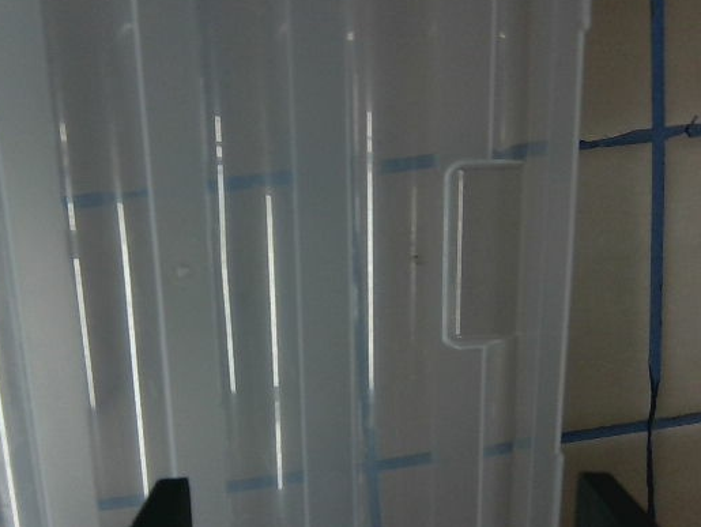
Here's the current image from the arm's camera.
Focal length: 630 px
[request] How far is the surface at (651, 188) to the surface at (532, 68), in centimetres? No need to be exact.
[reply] 13 cm
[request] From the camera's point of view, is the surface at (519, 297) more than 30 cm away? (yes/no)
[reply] yes
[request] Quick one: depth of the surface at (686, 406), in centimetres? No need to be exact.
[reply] 53 cm
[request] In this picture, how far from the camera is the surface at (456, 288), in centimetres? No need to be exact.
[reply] 49 cm
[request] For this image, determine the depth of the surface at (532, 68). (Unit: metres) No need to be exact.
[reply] 0.45 m
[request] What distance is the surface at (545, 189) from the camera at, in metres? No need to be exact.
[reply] 0.47 m
